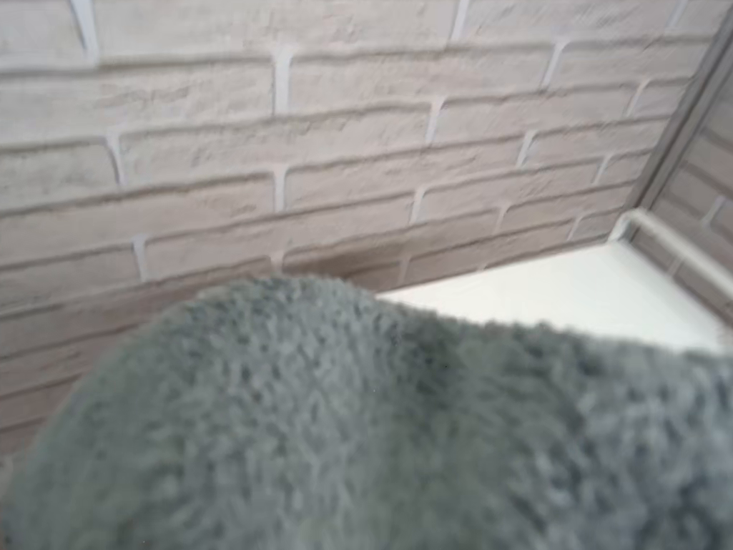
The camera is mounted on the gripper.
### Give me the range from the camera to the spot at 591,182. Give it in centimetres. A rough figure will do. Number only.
71

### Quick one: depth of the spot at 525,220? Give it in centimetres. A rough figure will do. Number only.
69

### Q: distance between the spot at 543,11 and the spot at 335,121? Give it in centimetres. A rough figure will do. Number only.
23

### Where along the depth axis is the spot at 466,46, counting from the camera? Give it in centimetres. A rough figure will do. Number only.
49

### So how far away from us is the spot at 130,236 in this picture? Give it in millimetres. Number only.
432

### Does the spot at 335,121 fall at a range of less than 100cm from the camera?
yep

